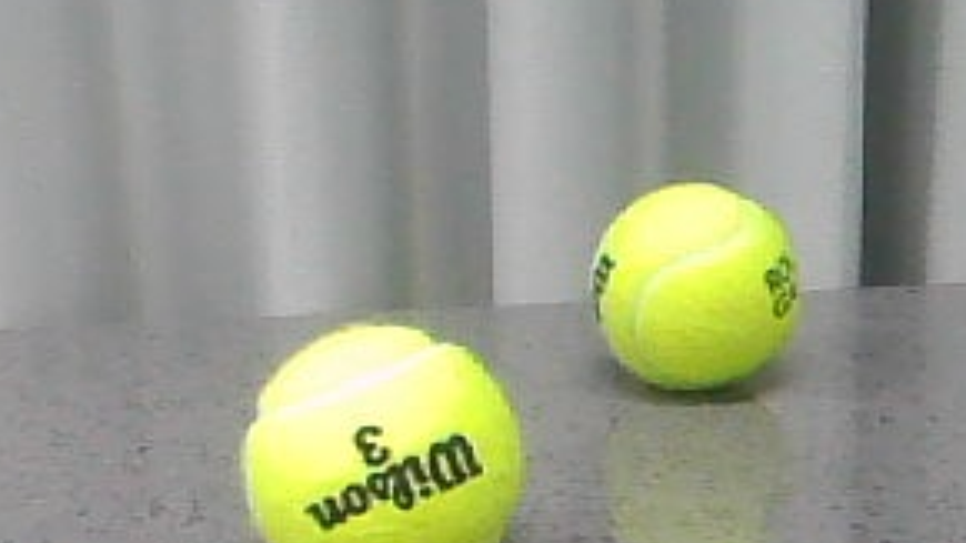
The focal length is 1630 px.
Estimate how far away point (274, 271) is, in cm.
67.2
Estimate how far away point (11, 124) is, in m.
0.664
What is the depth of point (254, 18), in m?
0.640
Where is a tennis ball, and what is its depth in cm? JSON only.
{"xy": [388, 464], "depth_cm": 37.0}
